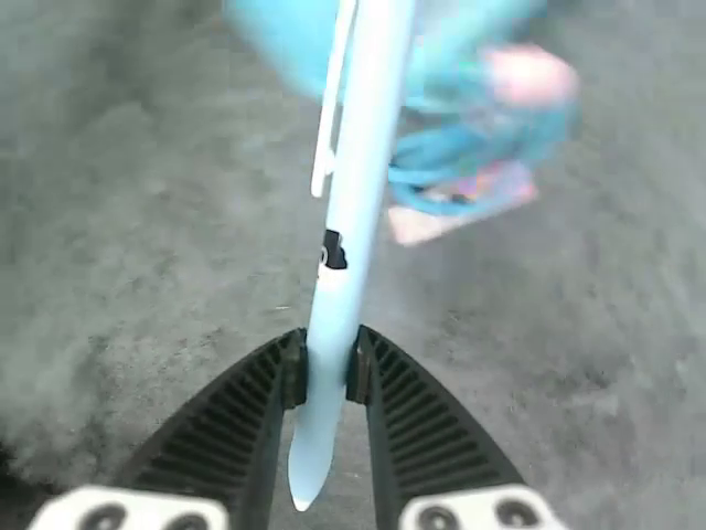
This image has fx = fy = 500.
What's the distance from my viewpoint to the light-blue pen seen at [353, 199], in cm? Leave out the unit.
10.9

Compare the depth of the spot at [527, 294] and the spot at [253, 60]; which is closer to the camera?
spot at [253, 60]

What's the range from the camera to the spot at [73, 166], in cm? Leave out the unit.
19.1

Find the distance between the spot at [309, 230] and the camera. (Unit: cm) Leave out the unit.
20.6

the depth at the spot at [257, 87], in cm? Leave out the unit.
19.4

